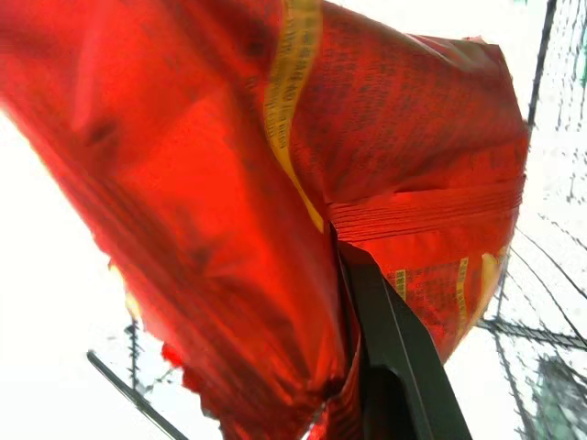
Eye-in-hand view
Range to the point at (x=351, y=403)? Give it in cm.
That's 6.4 centimeters.
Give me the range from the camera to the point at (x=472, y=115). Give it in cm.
The camera is 10.6 centimeters from the point at (x=472, y=115).
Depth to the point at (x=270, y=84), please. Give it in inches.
It's 2.8 inches away.
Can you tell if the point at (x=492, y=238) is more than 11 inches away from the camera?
no
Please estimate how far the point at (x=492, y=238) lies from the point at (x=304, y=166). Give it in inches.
It's about 3.2 inches.
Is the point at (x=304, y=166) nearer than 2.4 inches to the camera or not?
no
